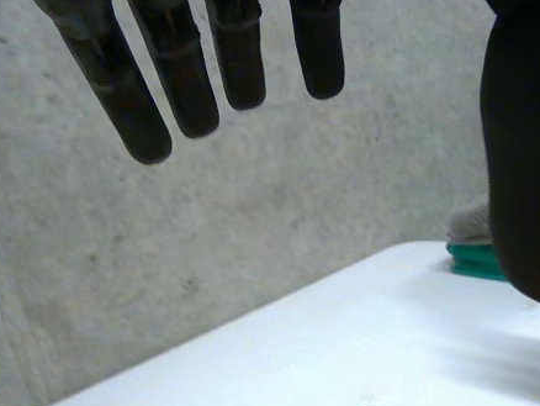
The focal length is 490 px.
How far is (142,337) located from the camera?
660 millimetres

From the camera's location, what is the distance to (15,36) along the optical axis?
1.977 feet

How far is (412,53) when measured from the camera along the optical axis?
0.985 meters

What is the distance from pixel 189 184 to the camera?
70.8 centimetres

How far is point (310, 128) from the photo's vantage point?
0.831 m

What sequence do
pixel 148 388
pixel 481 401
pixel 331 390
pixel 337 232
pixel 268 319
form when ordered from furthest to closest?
pixel 337 232, pixel 268 319, pixel 148 388, pixel 331 390, pixel 481 401

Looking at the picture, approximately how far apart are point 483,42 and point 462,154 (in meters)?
0.293

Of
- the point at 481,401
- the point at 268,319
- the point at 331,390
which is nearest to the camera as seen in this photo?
the point at 481,401

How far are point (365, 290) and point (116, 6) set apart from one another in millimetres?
514

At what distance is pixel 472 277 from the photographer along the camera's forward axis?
614 millimetres

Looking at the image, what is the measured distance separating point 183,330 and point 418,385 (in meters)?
0.385

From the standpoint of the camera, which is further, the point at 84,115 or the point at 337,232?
the point at 337,232

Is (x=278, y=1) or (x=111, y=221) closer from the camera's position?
(x=111, y=221)

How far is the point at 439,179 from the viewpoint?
39.89 inches

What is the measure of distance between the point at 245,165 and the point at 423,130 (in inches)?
17.12

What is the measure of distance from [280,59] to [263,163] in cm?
17.7

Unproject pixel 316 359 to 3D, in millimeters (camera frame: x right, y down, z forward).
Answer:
(49, 165, 503)

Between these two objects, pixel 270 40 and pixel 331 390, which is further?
pixel 270 40

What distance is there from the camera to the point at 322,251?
83.0 centimetres

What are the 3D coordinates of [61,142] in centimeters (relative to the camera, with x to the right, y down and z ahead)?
(-25.5, -7.4, 62.2)

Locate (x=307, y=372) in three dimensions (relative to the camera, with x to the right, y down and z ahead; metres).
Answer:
(0.038, 0.171, 0.482)

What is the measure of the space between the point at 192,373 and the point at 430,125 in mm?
714

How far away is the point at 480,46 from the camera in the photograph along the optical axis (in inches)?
43.95
